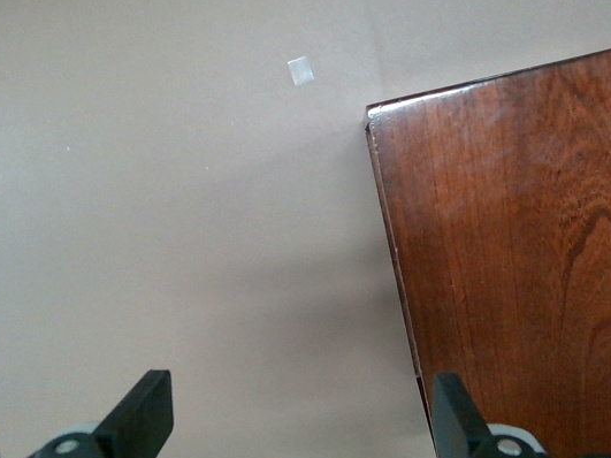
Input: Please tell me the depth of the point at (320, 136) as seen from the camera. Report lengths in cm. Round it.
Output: The depth is 54 cm.
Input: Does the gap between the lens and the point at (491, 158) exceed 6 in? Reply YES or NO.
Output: YES
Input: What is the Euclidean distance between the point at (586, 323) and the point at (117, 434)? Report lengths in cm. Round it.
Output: About 35 cm.
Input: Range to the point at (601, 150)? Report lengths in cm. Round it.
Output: 32 cm.
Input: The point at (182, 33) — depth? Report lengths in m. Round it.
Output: Looks like 0.54 m.
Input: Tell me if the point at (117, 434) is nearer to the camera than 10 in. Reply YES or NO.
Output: YES
